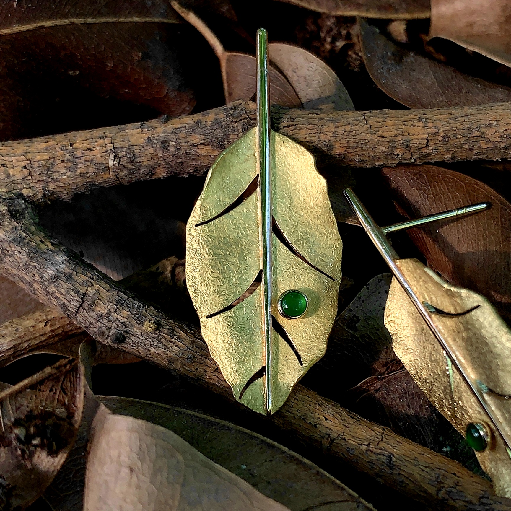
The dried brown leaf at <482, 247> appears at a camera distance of 3.9 inches.
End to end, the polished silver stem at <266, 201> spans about 1.7 inches.
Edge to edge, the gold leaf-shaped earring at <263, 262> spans 0.7 inches.
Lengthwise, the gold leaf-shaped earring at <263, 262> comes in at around 1.7 inches.
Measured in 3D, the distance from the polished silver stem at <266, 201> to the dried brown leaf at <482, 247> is 1.0 inches.
